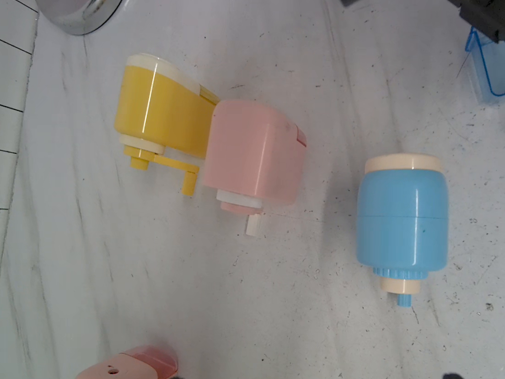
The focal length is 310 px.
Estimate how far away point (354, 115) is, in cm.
26.4
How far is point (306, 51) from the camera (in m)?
0.278
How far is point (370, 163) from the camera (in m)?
0.190
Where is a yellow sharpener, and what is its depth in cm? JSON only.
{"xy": [165, 105], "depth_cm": 25.1}
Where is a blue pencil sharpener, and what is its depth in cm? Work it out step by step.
Position in the image: (403, 188)
Opposite edges: (357, 229), (446, 230)
Size in pixels = √((446 − 357)² + (230 − 229)²) = 89 px
Real size ≈ 5.2 cm
Distance from the camera = focal length × real size ÷ size in pixels = 310 × 5.2 ÷ 89 = 18.1 cm
